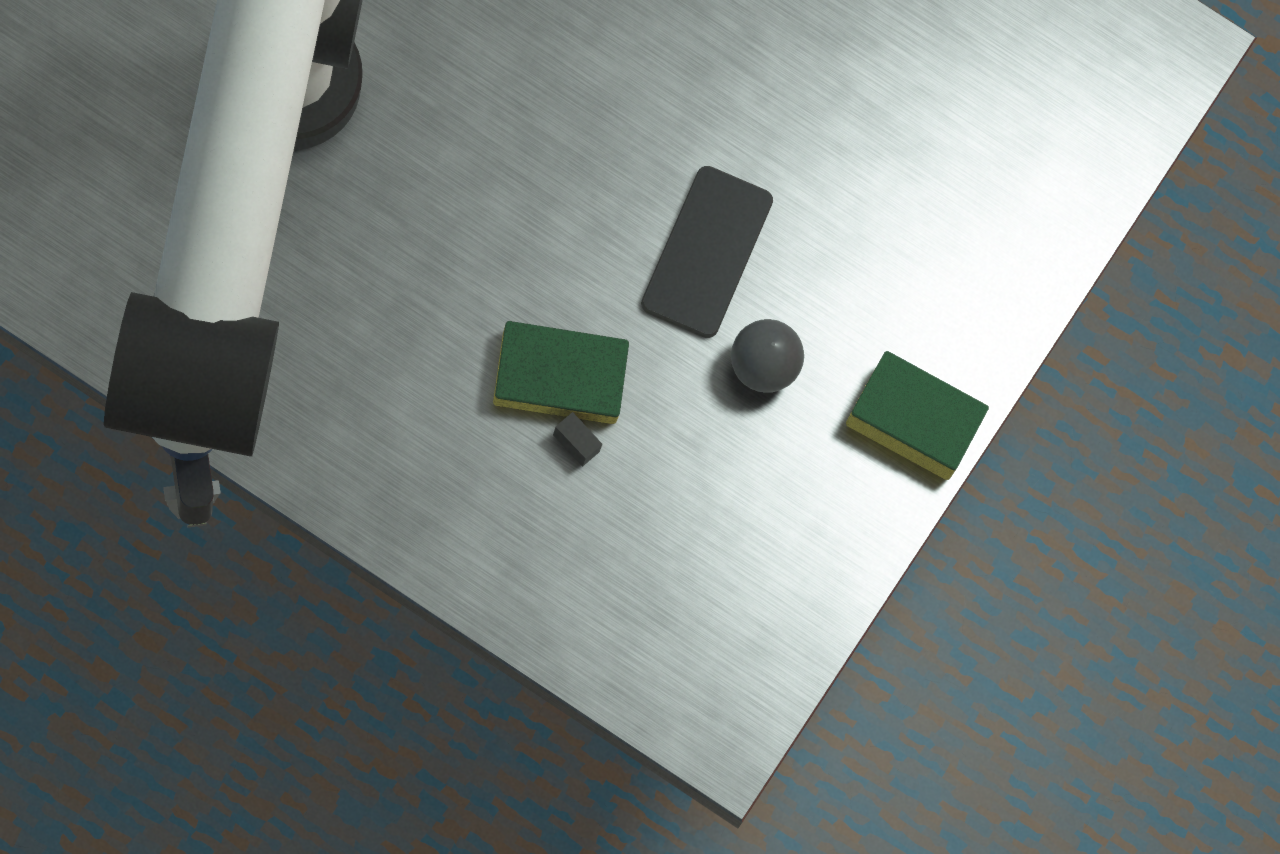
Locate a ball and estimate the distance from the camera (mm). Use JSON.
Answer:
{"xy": [767, 355], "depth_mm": 3676}

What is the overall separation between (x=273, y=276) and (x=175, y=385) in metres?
0.744

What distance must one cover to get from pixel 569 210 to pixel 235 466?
0.395 m

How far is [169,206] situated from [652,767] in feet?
2.208

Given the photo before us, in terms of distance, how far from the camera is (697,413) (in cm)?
372.0

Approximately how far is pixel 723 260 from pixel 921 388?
219mm

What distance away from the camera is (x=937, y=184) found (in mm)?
3818

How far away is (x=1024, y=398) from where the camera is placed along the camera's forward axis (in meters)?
4.649

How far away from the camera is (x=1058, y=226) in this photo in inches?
150.39

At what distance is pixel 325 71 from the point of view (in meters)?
3.679

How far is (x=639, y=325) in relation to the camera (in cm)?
373.9

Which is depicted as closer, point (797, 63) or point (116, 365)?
point (116, 365)

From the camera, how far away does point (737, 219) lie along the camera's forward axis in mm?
3773

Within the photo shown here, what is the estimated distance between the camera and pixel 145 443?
450.5cm

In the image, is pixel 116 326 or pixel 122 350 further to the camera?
pixel 116 326

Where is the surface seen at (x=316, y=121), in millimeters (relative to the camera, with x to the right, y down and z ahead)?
(-295, -278, 3723)

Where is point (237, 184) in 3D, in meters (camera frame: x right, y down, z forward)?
(-0.297, -0.179, 3.016)
